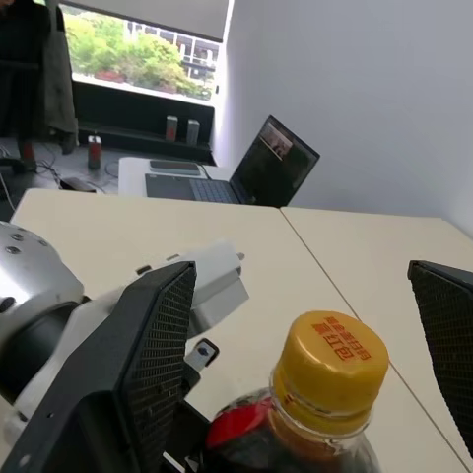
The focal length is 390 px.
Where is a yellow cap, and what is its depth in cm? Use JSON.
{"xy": [330, 371], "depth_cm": 9.9}
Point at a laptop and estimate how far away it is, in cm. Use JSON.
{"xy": [291, 158], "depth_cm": 86.5}
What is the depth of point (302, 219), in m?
0.633
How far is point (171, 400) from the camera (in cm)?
8.2
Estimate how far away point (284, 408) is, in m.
0.112
